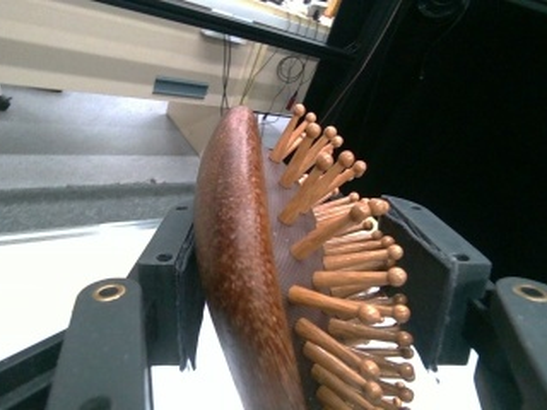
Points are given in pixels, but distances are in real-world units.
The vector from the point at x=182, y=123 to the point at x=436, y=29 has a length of 1.19 m.
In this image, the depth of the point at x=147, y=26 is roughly 1.15 m.
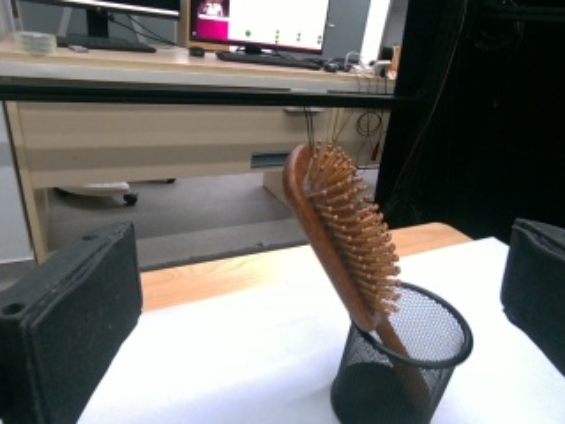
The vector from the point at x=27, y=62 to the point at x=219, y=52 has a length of 0.73 m.
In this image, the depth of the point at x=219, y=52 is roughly 1.57 m.
